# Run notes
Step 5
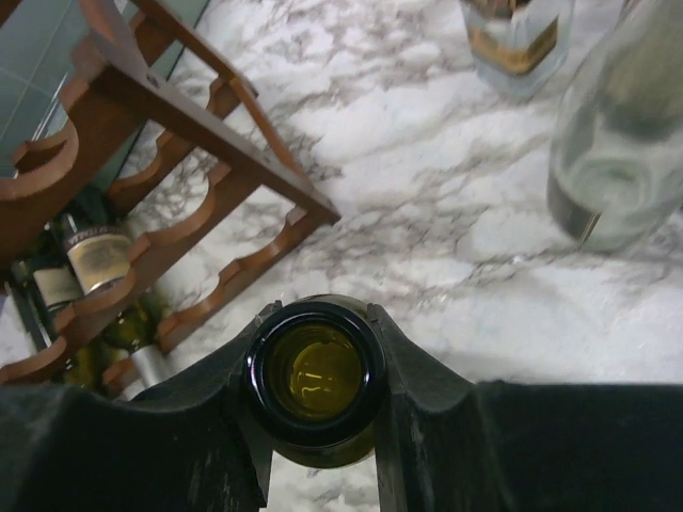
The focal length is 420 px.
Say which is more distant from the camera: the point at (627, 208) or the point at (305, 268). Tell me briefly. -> The point at (305, 268), by depth.
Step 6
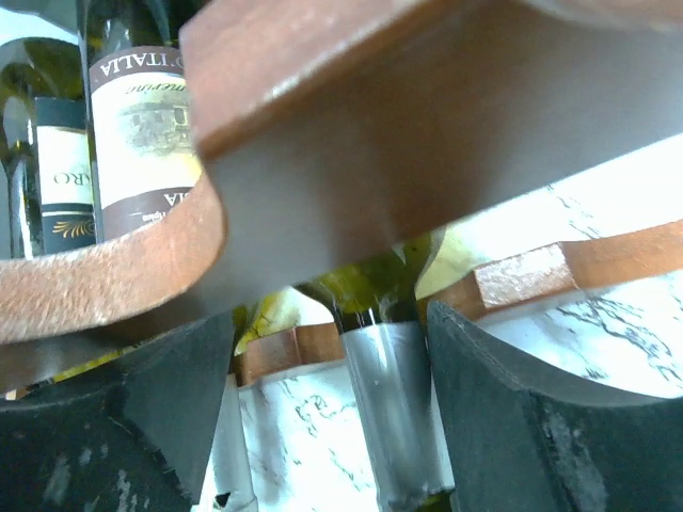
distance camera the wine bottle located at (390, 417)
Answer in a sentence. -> The camera is 0.13 m from the wine bottle located at (390, 417).
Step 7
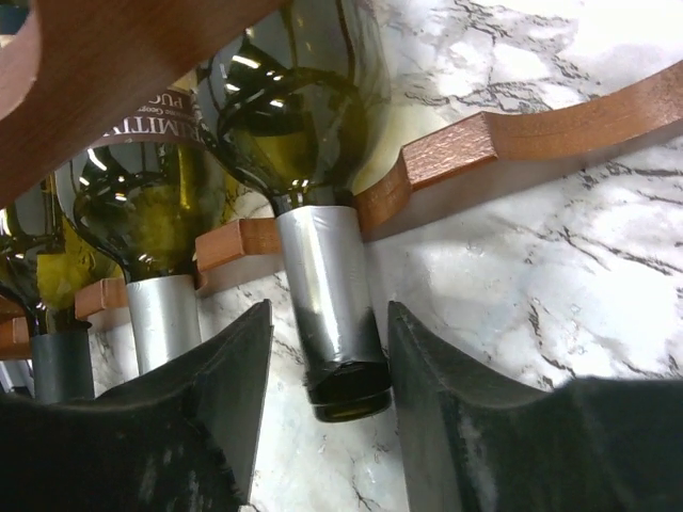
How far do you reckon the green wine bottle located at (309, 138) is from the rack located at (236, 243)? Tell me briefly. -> Looks like 0.05 m.
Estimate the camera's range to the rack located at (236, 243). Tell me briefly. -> Roughly 0.16 m.
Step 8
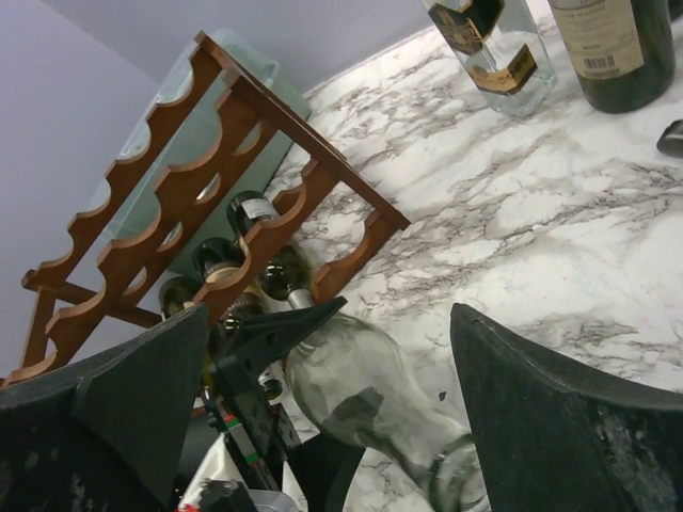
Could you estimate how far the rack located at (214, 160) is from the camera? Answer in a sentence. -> It's roughly 0.38 m from the lens.
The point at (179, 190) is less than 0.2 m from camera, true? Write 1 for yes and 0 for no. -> 0
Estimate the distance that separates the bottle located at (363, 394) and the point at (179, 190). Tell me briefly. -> Roughly 0.25 m in a straight line.
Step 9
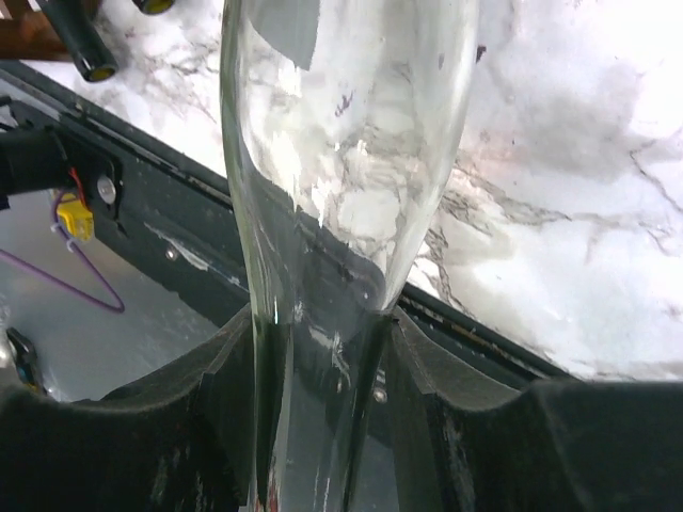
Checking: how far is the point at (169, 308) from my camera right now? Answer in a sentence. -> The camera is 0.45 m from the point at (169, 308).
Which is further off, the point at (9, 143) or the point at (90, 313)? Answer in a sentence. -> The more distant is the point at (90, 313).
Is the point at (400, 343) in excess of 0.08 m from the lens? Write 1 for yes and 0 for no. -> 1
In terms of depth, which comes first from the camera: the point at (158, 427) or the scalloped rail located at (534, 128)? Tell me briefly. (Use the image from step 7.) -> the point at (158, 427)
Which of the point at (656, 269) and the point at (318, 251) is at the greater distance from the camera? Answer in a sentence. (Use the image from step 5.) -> The point at (318, 251) is the farther one.
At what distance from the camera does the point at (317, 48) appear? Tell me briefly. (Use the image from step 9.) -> 0.13 m or so.
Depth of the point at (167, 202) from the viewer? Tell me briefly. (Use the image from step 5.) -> Close to 0.54 m.
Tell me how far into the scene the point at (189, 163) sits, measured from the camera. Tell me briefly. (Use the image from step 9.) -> Looks like 0.36 m.
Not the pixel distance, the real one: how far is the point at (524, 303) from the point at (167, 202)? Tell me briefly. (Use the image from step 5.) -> 0.44 m or so.
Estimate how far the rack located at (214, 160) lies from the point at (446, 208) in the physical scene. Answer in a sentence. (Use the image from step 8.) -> It comes to 0.26 m.
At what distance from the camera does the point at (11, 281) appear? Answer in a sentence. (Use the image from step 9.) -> That's 0.68 m.
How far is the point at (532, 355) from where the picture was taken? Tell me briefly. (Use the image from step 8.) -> 0.09 m.
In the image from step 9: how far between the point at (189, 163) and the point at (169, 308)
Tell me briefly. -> Estimated: 0.17 m.
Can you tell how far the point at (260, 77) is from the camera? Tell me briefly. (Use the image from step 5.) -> 0.51 m or so.
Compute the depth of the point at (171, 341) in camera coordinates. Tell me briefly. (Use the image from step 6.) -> 0.11 m or so.
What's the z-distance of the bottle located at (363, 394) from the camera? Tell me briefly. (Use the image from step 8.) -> Approximately 0.27 m.
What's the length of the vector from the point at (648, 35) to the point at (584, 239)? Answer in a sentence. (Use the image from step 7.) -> My estimate is 0.07 m.
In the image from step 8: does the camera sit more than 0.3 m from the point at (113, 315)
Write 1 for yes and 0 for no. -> 1
